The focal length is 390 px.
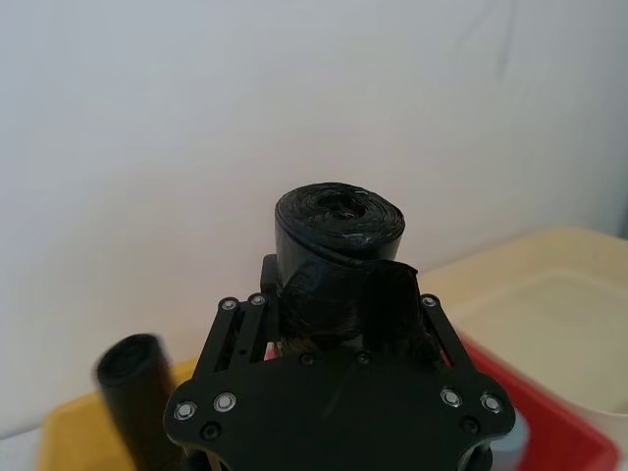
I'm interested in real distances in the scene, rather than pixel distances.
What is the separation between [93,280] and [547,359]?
1.769 feet

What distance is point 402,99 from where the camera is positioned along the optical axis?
1.449ft

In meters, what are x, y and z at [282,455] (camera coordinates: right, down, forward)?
(-0.008, 0.054, 0.095)

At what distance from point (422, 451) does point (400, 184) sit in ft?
1.386

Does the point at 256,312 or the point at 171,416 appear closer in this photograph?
the point at 171,416

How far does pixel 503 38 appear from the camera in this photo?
1.547 feet

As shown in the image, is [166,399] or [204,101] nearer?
[166,399]

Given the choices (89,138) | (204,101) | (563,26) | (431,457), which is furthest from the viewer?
(563,26)

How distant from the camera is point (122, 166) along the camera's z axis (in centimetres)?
32.8

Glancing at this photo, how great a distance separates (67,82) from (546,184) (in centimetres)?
66.1

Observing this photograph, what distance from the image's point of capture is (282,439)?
9.9 cm

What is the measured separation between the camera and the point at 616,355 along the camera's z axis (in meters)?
0.487

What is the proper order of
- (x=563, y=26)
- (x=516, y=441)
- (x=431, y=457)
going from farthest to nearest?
(x=563, y=26)
(x=516, y=441)
(x=431, y=457)

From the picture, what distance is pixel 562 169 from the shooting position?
62.9 centimetres

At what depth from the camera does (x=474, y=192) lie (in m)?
0.560

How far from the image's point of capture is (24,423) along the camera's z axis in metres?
0.369

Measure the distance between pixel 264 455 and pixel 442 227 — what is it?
19.90 inches

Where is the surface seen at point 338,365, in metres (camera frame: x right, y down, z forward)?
(0.008, 0.040, 0.120)

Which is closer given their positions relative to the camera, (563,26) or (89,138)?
(89,138)

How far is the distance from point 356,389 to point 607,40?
2.242 ft

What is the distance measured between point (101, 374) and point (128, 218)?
151mm

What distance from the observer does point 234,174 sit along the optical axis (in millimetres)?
380

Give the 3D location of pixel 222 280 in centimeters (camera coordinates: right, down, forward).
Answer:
(-9.6, 4.6, 40.8)
